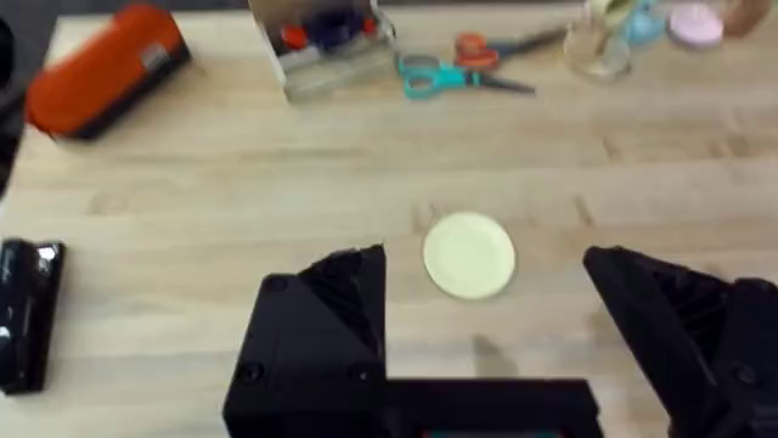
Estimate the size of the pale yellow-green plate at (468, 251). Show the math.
Real size: about 11.6 cm
Opposite edges: (423, 255), (514, 255)
Size in pixels = 514 - 423 = 91 px
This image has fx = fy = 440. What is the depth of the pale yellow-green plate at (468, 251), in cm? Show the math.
Depth = focal length * real size / size in pixels = 440 * 11.6 / 91 = 56.1 cm
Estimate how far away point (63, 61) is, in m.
0.575
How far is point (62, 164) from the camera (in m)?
0.618
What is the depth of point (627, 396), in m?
0.508
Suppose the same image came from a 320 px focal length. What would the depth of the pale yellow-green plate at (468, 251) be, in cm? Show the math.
Depth = focal length * real size / size in pixels = 320 * 11.6 / 91 = 40.8 cm
